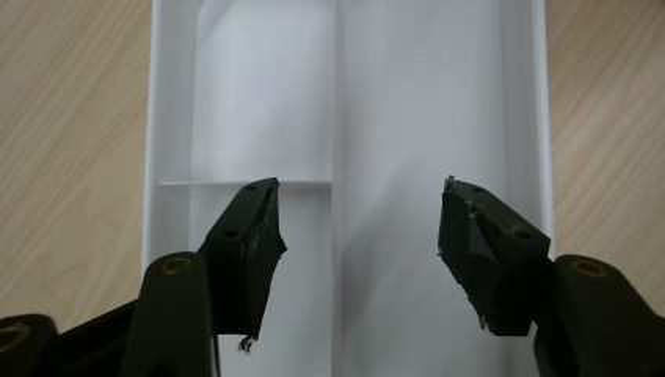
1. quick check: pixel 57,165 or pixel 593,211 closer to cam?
pixel 593,211
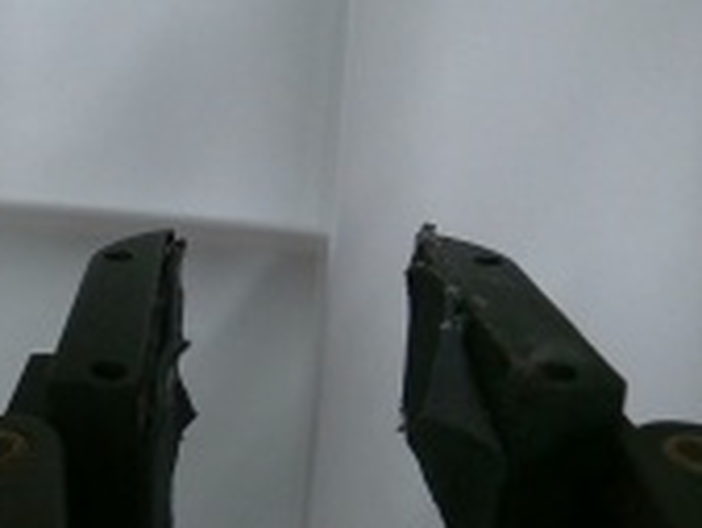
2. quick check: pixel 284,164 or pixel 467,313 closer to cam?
pixel 467,313
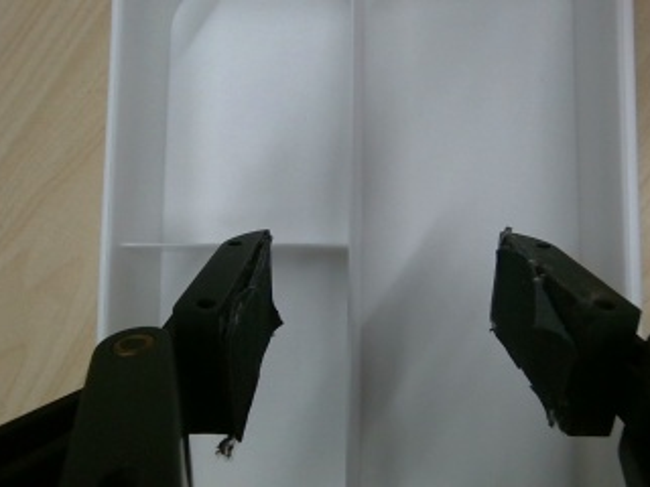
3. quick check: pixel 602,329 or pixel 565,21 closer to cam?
pixel 602,329
